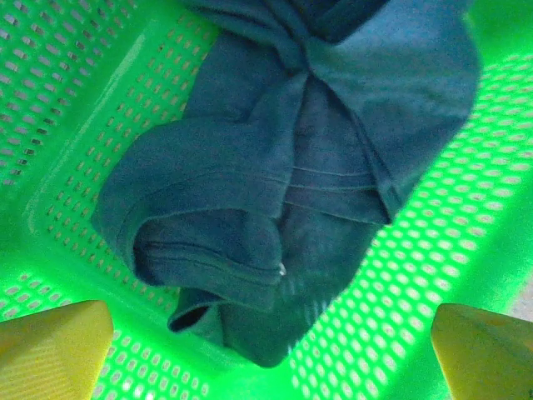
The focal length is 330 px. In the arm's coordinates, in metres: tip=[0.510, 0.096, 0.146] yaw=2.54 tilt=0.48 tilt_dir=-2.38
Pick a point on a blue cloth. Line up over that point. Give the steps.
Blue cloth: pixel (248, 203)
Spot straight below the gripper: (256, 266)
Offset right in the image ≈ -0.005 m
Offset up in the image ≈ 0.032 m
Image right, in the arm's axes = (cos(yaw), sin(yaw)) = (cos(2.54), sin(2.54)) = (-0.824, 0.566)
Image up, in the arm's axes = (-sin(yaw), cos(yaw)) = (-0.566, -0.824)
Move = offset right · image right + offset up · image up = -0.005 · (-0.824, 0.566) + 0.032 · (-0.566, -0.824) = (-0.014, -0.029) m
Goal = tip + move = (0.510, 0.096) + (-0.014, -0.029) = (0.496, 0.067) m
Length of the move = √((-0.014)² + (-0.029)²) = 0.032 m
Lined up already (within 0.02 m)? 0.032 ≥ 0.02, so no
